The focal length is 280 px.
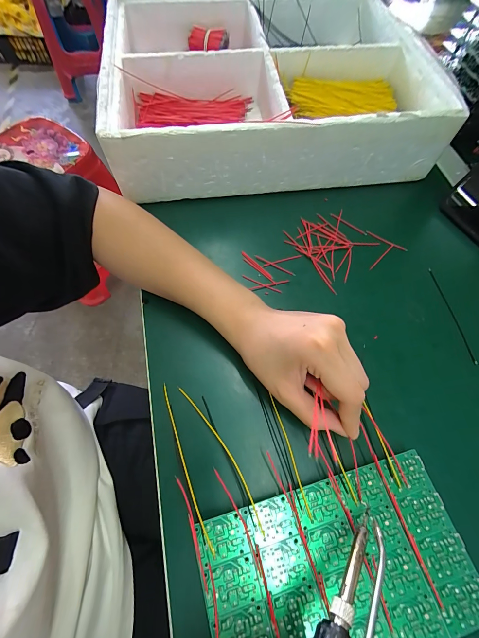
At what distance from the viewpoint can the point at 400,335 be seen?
26.4 centimetres

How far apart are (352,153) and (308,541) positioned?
361 millimetres

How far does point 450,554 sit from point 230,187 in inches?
14.83

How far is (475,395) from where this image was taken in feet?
0.80

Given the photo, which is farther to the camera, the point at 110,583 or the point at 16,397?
the point at 110,583

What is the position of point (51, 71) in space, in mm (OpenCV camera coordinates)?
(-1252, -1636, 1950)

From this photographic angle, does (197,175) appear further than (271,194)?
No

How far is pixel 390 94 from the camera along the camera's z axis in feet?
1.22

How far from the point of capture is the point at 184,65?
0.36m

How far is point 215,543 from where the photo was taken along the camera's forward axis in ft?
0.59

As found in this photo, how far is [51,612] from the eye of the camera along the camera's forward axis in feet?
0.72

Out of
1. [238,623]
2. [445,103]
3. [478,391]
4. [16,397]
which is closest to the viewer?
[238,623]

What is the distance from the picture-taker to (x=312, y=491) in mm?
197

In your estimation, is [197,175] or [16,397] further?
[197,175]

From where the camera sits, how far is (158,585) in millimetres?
325

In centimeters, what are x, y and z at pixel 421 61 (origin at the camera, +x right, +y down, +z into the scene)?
(21.5, -30.2, 34.7)

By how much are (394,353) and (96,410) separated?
0.35m

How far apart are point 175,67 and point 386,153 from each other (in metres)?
0.28

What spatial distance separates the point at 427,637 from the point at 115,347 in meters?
1.07

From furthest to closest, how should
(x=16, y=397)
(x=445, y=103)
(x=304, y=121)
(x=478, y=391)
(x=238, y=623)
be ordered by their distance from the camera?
(x=445, y=103)
(x=304, y=121)
(x=478, y=391)
(x=16, y=397)
(x=238, y=623)

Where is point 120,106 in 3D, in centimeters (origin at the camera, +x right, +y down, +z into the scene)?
(-12.5, -22.2, 30.6)

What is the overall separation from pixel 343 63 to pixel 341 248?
25.7 cm

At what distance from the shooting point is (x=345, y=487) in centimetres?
19.9
